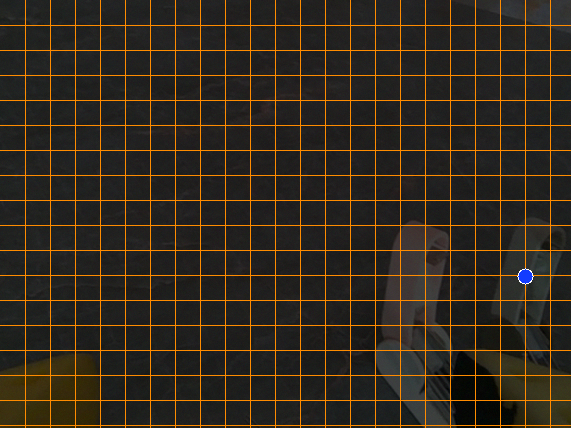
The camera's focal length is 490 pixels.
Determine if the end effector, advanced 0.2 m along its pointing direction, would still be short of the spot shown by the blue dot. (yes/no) No.
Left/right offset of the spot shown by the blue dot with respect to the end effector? From here, 0.126 m to the right.
